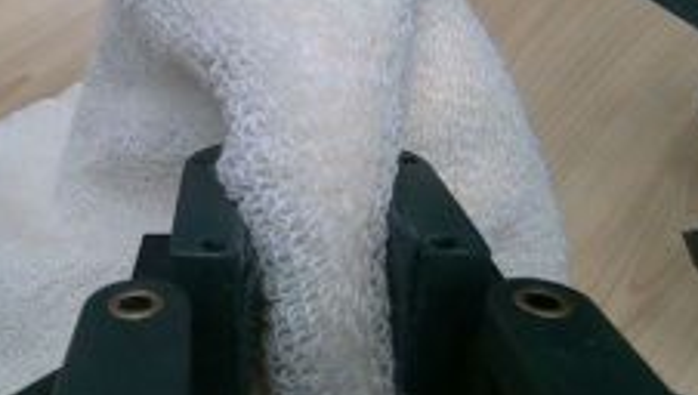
(1) Distance of pixel (254, 171) from the lens?
Solution: approximately 3.5 inches
(2) What distance is there between pixel (91, 189) and pixel (560, 177)?
Solution: approximately 10.2 inches
(3) So which is further, pixel (446, 35) or pixel (560, 177)?
Solution: pixel (560, 177)
